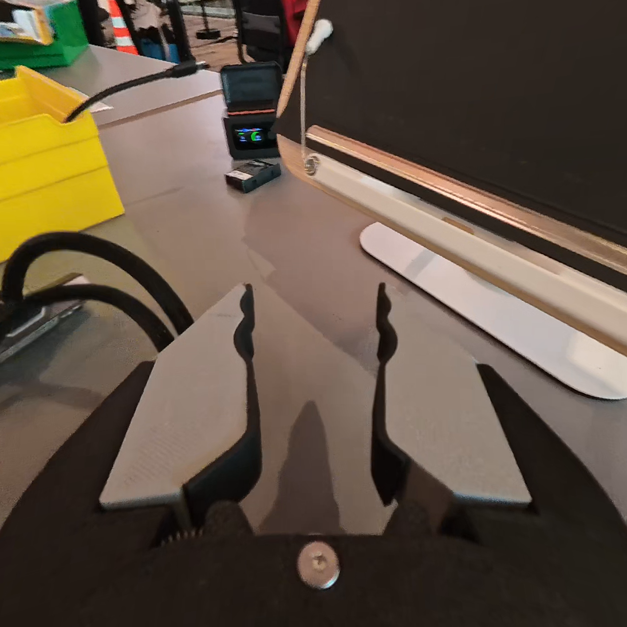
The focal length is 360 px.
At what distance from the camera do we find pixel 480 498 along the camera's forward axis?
61mm

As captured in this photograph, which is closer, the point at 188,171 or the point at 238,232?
the point at 238,232

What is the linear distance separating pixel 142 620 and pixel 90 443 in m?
0.04

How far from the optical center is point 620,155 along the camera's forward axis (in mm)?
138

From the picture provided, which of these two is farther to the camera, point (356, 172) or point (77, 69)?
point (77, 69)

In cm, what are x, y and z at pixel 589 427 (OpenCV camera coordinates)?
(15.1, 6.3, 19.3)

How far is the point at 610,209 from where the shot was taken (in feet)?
0.46

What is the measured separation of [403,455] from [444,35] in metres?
0.21

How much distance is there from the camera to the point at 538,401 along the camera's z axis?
20.5 centimetres

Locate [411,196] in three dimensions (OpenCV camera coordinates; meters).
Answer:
(0.053, -0.063, 0.194)

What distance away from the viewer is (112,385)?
0.23m

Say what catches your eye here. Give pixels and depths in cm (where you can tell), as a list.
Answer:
- desk (176,215): 37.0 cm
- hdmi cables (114,252)
- switch (20,339): 23.8 cm

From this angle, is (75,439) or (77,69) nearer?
(75,439)

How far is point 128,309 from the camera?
0.19 m

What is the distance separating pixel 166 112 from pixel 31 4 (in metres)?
0.51

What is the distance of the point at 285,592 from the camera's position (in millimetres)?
46

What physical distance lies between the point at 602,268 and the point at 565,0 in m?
0.11

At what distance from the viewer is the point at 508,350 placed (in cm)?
23.2
